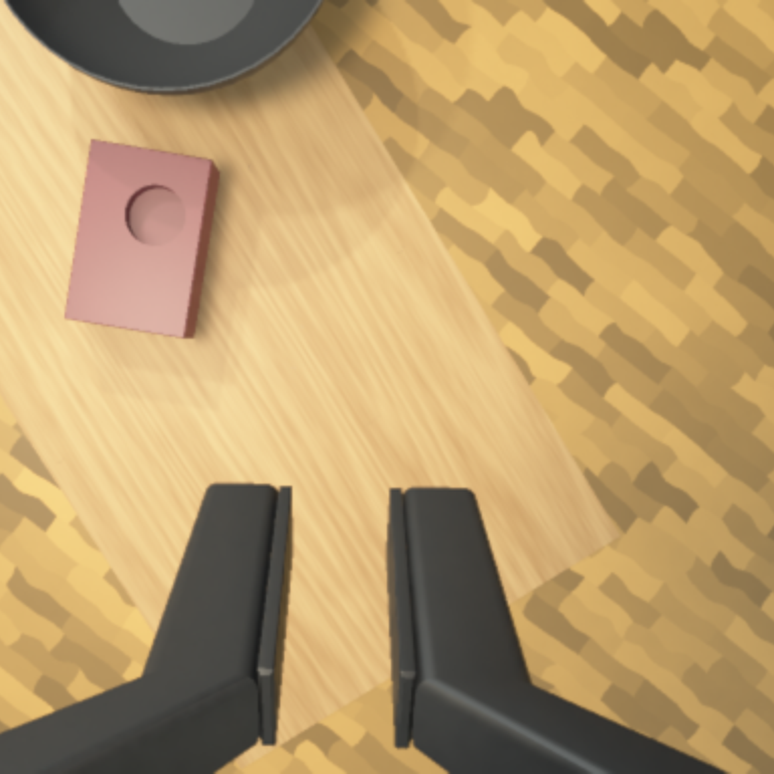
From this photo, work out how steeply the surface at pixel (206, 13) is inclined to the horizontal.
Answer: around 0 degrees
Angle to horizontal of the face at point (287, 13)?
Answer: around 51 degrees
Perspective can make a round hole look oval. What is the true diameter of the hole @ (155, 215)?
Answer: around 27 millimeters
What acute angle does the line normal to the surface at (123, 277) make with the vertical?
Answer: around 0 degrees
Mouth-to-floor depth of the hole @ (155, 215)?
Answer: around 10 millimeters
